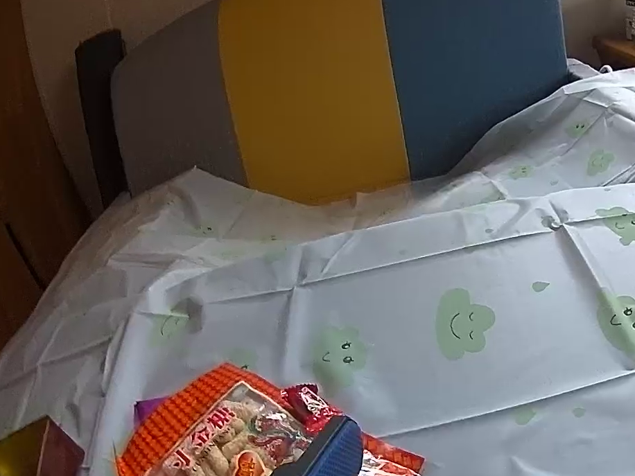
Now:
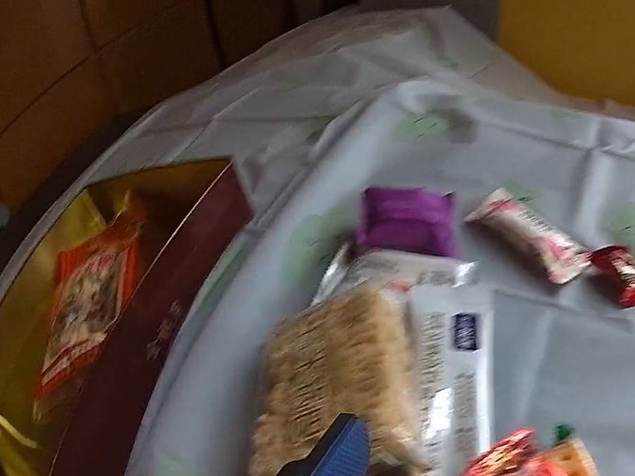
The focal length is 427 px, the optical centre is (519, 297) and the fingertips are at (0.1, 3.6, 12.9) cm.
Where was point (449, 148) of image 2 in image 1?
[189, 339]
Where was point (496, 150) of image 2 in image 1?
[220, 326]
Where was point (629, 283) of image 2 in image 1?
[313, 417]
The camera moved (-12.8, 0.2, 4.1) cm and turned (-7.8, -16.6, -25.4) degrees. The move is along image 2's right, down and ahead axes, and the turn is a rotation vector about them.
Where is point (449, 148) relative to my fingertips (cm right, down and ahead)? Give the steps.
Same point in image 1: (189, 339)
Lens distortion: too large to triangulate
Estimated depth ~ 32.8 cm
Right of the camera ~ -5.7 cm
Down from the camera ~ -12.1 cm
From the fingertips = (right, down, depth) - fingertips = (-5.7, -12.1, 32.8) - (0.1, 3.6, 12.9) = (-5.8, -15.7, 19.9) cm
Between the fingers? no
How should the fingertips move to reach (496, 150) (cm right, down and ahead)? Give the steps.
Same point in image 1: (220, 326)
Lens distortion: too large to triangulate
Estimated depth ~ 32.8 cm
Right of the camera ~ -1.9 cm
Down from the camera ~ -11.8 cm
From the fingertips = (right, down, depth) - fingertips = (-1.9, -11.8, 32.8) - (0.1, 3.6, 12.9) = (-2.0, -15.4, 19.9) cm
Between the fingers? no
